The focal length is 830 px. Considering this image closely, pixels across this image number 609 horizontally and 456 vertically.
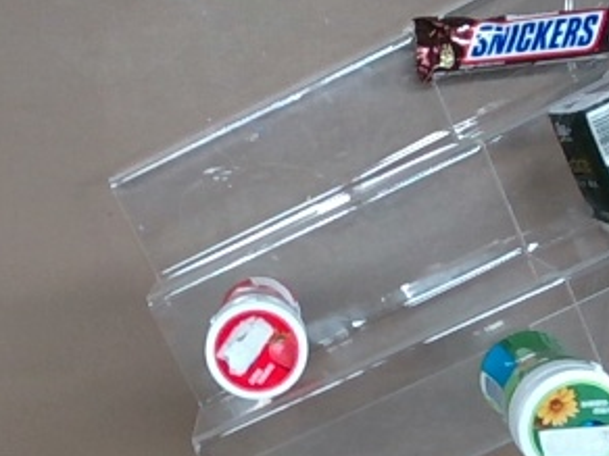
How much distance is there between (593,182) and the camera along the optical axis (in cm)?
47.9

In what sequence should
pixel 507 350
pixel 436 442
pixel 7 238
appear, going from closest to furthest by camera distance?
1. pixel 507 350
2. pixel 436 442
3. pixel 7 238

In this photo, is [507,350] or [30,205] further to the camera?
[30,205]

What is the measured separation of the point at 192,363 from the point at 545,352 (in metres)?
0.27

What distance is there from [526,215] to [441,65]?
13.0 cm

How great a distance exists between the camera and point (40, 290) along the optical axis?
581mm

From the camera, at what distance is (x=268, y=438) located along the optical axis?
58.0cm

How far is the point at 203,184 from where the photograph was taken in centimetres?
57.1

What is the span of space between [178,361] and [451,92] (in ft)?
0.87

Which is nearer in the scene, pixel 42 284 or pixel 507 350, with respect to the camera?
pixel 507 350

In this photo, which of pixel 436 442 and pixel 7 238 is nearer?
pixel 436 442

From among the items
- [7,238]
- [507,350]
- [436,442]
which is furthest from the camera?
[7,238]

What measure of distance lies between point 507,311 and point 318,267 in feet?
0.46

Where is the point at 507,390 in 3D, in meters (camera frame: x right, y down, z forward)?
(0.092, 0.074, 0.375)

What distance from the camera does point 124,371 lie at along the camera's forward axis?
1.937 ft

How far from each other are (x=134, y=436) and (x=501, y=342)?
30.0 centimetres

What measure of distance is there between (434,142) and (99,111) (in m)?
0.23

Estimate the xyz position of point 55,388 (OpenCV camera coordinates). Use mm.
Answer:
(-181, 117, 591)

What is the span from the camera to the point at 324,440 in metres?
0.56

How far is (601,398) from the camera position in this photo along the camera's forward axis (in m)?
0.35

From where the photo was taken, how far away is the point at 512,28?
0.51 metres

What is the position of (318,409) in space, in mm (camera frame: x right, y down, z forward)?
(10, 131, 591)

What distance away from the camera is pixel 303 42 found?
562mm
